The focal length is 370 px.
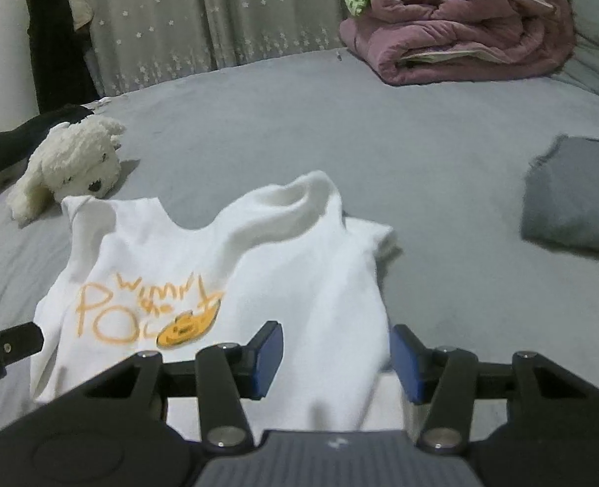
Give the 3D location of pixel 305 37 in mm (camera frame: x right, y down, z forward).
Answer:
(14, -1211, 1938)

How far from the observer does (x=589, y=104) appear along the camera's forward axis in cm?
48.0

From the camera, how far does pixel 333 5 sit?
1817 millimetres

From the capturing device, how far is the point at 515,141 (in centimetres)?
40.1

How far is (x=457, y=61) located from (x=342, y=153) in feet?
1.417

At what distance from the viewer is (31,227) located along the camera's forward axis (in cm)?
44.6

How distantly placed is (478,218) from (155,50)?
2282mm

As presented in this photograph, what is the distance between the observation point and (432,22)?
0.619 meters

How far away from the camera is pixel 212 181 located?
43.8 centimetres

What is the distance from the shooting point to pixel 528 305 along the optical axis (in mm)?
209

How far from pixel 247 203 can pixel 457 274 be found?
0.170m

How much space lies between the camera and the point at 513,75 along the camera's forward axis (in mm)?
641

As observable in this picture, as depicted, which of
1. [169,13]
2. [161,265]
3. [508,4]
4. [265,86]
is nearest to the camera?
[161,265]

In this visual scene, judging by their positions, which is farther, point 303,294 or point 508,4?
point 508,4

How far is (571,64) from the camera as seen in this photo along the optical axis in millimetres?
599

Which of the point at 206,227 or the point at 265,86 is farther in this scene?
the point at 265,86

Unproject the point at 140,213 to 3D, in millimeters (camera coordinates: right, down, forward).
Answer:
(-155, -29, 336)

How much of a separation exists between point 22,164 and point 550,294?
1072mm

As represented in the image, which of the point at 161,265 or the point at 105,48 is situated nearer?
the point at 161,265

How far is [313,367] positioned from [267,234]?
0.119 metres

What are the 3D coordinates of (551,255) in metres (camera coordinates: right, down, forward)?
(0.195, 0.009, 0.240)

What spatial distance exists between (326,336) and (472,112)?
46.6 centimetres

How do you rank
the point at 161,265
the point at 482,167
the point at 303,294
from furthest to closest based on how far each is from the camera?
the point at 482,167 → the point at 161,265 → the point at 303,294
